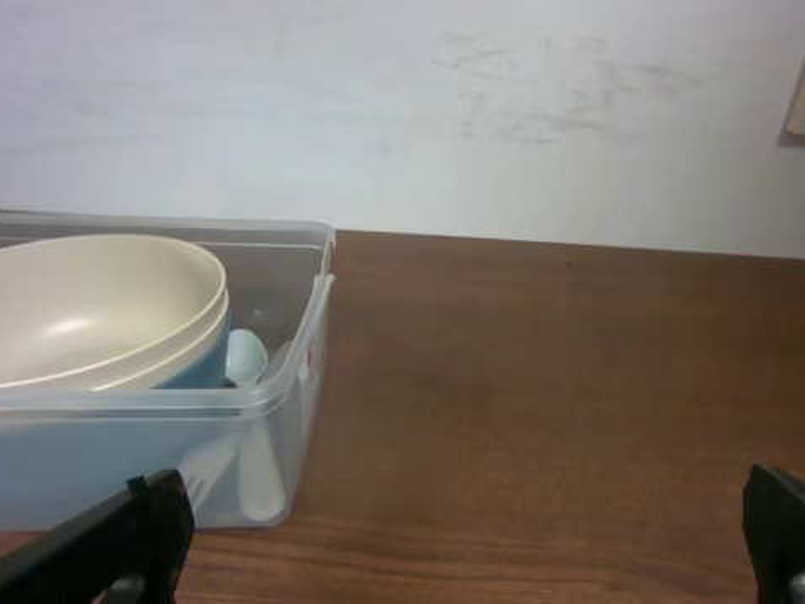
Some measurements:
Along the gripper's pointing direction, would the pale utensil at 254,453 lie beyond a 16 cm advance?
no
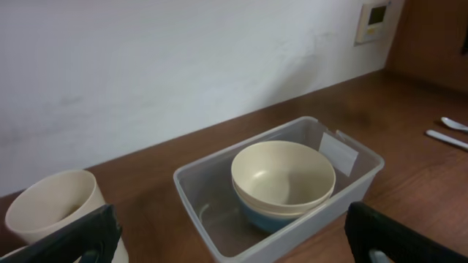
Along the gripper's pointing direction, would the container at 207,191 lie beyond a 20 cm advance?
yes
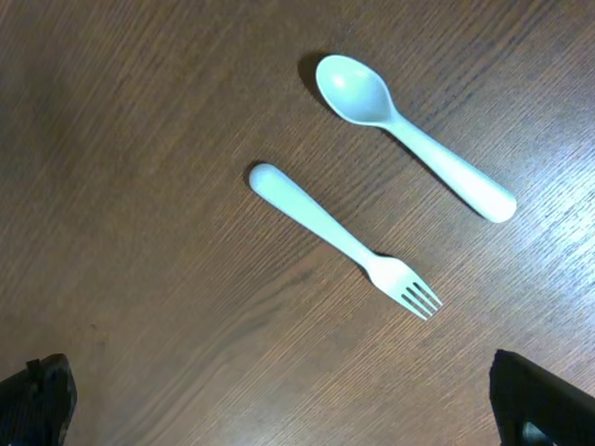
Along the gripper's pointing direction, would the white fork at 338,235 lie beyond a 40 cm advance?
no
